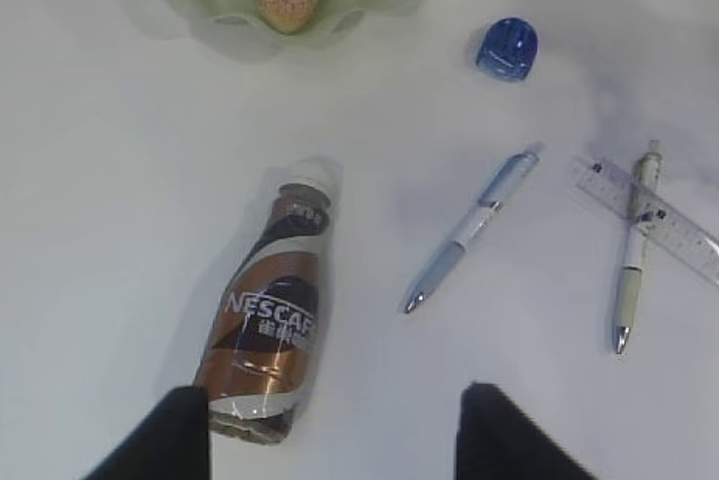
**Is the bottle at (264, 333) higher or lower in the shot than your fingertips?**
In the shot, the bottle at (264, 333) appears higher than the fingertips.

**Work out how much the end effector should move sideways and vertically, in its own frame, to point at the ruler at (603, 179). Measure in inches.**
The in-plane displacement from the gripper axis to the ruler at (603, 179) amounts to 7.1 inches to the right and 2.8 inches down.

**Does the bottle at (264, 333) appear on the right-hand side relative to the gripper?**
No

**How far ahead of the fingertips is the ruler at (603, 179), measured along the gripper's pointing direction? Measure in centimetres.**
Close to 38.4 centimetres.

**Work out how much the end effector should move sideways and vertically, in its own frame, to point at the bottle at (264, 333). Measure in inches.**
Move the gripper 1.3 inches to the left and 4.7 inches down.

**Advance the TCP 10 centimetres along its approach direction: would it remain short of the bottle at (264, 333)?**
Yes

